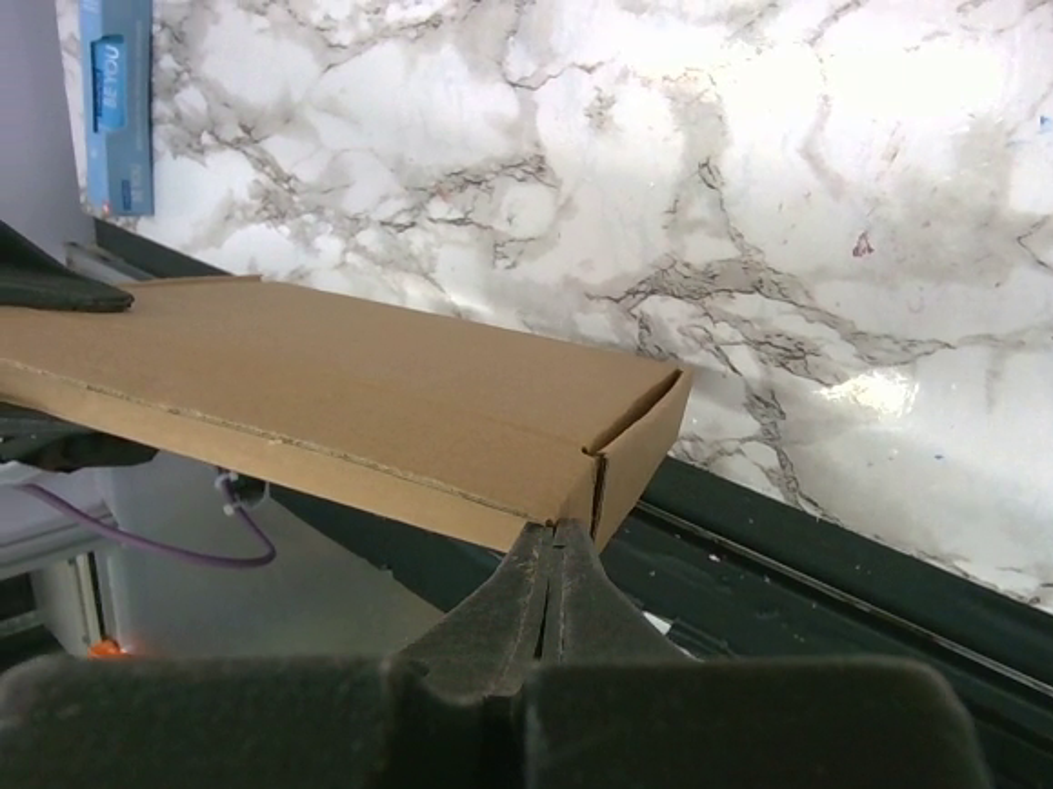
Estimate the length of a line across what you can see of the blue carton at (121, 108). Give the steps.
Actual size ≈ 4.5 cm
Edges: (86, 108), (150, 108)
Size in pixels = 150 - 86 = 64 px
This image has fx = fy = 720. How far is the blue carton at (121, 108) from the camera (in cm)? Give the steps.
Depth = focal length * actual size / size in pixels = 720 * 4.5 / 64 = 50.6 cm
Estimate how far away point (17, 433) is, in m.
0.208
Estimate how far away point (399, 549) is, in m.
0.471
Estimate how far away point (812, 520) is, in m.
0.300
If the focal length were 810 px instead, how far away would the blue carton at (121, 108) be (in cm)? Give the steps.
Depth = focal length * actual size / size in pixels = 810 * 4.5 / 64 = 57.0 cm
